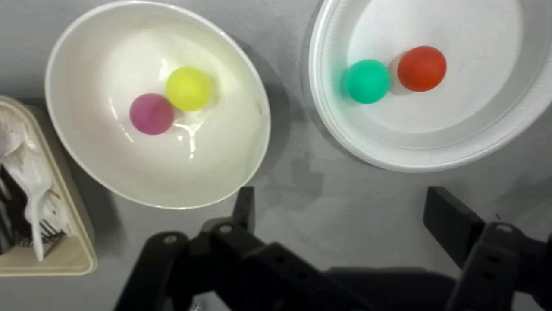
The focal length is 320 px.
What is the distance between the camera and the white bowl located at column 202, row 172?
32.1 centimetres
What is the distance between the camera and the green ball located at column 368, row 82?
28.1 centimetres
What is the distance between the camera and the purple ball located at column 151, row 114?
29.7 centimetres
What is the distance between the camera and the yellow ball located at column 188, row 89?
27.3 centimetres
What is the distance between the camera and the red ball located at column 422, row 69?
26.8 centimetres
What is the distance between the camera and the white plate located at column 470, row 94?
30.9 centimetres
